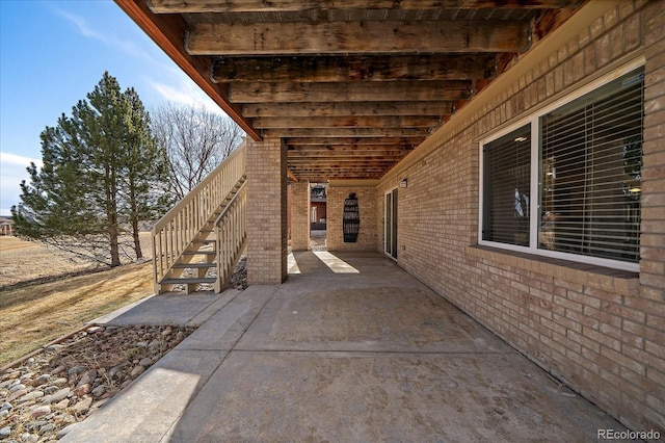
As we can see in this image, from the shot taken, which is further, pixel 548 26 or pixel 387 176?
pixel 387 176

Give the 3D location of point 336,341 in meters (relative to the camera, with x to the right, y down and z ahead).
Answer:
(0.04, 1.23, 2.73)

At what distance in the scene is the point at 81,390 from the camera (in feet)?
6.81

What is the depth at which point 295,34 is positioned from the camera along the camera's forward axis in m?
2.35

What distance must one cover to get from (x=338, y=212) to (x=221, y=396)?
8.64 meters

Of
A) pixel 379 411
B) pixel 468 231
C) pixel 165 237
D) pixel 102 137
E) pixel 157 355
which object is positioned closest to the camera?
pixel 379 411

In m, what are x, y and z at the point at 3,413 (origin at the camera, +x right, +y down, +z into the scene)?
(-2.25, 1.31, 1.82)

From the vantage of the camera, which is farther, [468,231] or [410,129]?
[410,129]

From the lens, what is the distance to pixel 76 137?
316 inches

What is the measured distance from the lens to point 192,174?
13.0 metres

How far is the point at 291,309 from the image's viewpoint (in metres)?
3.70

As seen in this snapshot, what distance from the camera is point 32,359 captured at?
99.9 inches

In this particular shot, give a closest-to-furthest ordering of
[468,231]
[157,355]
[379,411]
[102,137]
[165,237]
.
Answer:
[379,411] → [157,355] → [468,231] → [165,237] → [102,137]

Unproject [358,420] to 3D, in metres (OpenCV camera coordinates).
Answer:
(0.17, 1.26, 1.68)

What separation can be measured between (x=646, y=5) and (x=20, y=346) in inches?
234

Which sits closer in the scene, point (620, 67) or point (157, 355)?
point (620, 67)

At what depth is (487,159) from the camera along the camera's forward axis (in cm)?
338

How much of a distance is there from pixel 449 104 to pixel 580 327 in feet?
9.70

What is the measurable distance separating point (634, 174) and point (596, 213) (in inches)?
13.9

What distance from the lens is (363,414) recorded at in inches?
68.4

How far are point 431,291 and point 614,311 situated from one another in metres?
2.91

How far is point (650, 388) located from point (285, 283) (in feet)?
14.9

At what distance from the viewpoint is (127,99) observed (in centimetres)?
885
